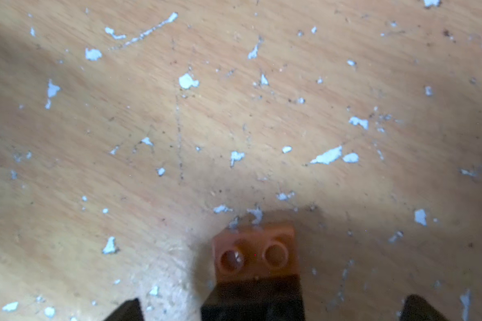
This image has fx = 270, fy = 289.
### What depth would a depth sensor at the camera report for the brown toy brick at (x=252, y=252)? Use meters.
0.106 m, roughly.

